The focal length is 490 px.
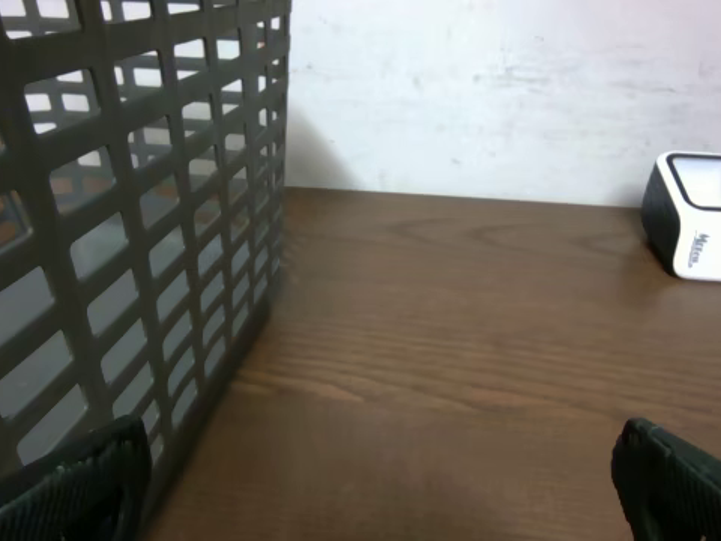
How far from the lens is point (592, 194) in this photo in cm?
58.0

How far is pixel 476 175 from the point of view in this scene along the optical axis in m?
0.583

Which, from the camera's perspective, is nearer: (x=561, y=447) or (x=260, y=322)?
(x=561, y=447)

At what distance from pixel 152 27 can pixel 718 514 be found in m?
0.194

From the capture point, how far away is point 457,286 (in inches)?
17.35

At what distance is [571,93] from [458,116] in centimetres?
12.2

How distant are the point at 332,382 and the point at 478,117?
35.9cm

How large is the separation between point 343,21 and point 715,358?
0.465 meters

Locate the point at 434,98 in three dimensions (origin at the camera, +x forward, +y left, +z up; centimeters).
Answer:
(54.2, -8.3, 19.2)

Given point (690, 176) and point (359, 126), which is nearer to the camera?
point (690, 176)

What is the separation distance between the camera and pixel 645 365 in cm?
35.0

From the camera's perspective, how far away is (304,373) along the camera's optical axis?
0.345 m

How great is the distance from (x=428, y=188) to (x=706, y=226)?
29.5 centimetres

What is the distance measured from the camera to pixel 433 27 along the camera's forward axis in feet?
1.648

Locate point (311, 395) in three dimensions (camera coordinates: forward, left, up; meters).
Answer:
(0.327, 0.032, -0.084)

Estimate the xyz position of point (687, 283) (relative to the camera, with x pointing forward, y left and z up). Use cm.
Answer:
(44.5, -30.8, -1.2)

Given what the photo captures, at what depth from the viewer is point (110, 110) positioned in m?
0.154

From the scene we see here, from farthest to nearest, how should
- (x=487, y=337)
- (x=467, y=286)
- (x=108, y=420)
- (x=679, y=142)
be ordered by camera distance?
(x=679, y=142) > (x=467, y=286) > (x=487, y=337) > (x=108, y=420)

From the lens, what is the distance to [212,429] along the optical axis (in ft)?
0.993

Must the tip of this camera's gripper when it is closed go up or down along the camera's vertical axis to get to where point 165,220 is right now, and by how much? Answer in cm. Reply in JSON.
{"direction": "up", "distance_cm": 5.5}

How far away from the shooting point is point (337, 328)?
0.386 meters

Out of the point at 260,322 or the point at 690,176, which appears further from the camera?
the point at 690,176

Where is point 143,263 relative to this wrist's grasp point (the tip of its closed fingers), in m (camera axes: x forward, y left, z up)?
(0.096, 0.086, 0.037)

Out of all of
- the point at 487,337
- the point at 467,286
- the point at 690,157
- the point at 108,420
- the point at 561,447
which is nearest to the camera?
the point at 108,420

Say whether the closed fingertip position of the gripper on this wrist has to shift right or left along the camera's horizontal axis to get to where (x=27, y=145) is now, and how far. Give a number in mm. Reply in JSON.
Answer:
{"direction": "left", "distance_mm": 87}

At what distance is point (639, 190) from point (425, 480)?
47.3 cm

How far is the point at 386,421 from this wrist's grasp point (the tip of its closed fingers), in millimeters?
222
